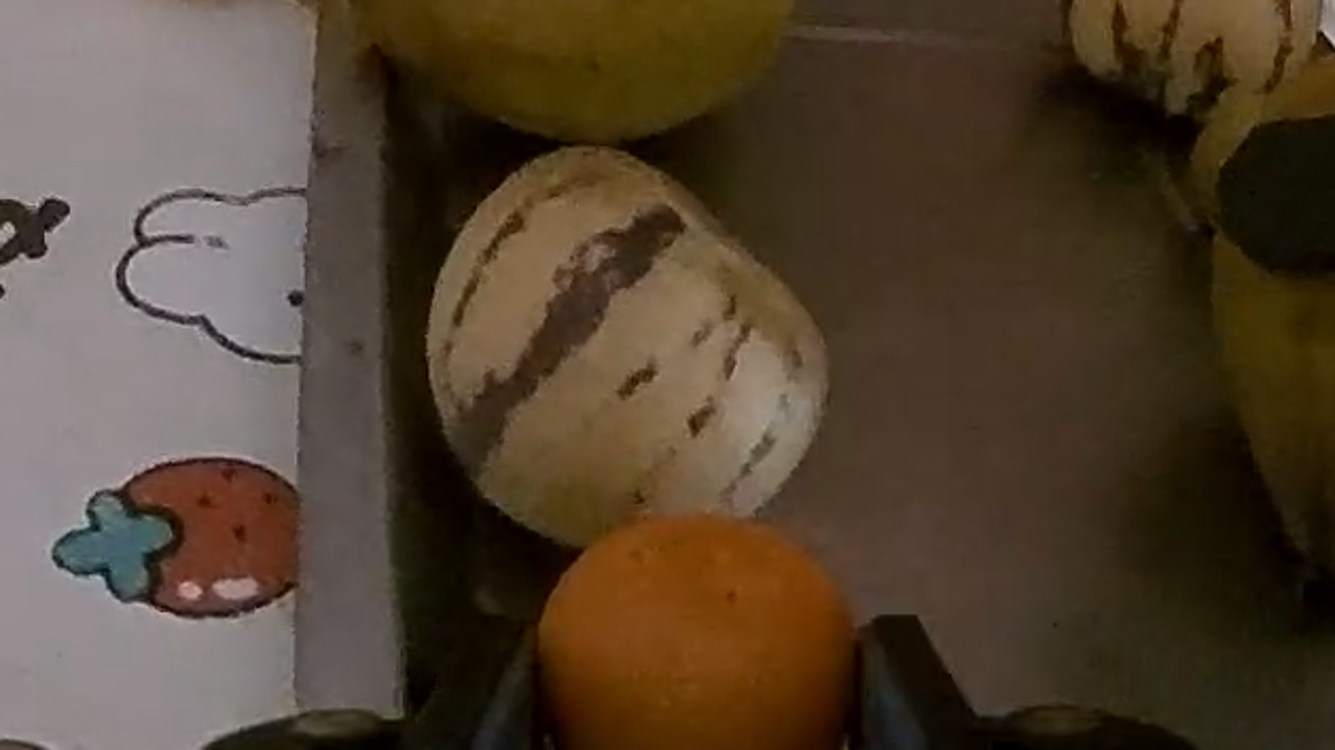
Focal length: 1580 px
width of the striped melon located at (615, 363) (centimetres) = 4.7
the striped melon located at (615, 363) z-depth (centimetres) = 17.0
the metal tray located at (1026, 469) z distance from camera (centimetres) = 22.6
